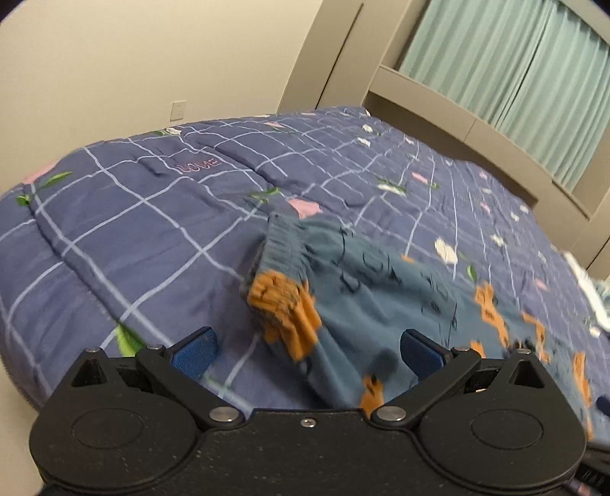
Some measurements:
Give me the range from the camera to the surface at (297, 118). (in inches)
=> About 23.4 inches
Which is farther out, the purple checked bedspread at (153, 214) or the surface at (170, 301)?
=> The purple checked bedspread at (153, 214)
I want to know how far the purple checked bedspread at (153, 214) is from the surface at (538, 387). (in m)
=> About 0.238 meters
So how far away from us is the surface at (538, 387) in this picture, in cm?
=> About 6.3 centimeters
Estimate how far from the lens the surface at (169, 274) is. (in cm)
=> About 15.9 centimeters
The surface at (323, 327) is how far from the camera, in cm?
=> About 14.1 centimeters
